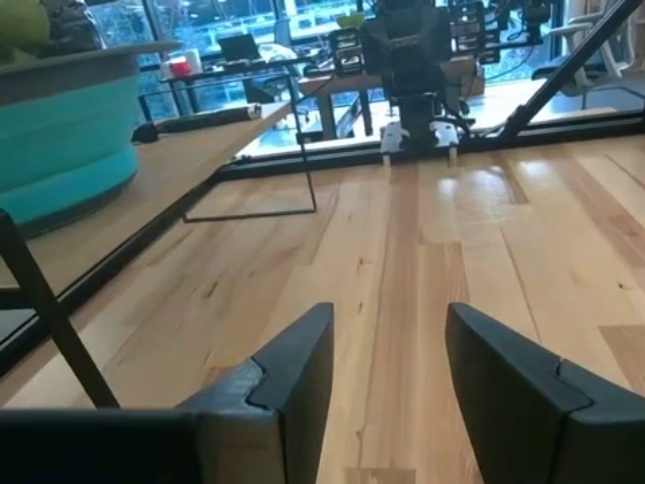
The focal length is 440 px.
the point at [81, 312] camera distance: 48.1 cm
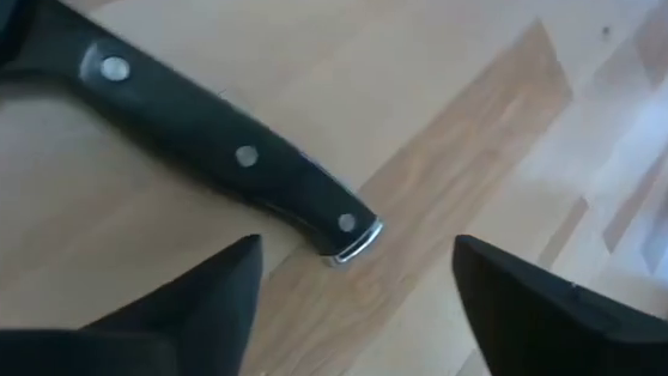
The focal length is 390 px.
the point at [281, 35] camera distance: 12.5 cm
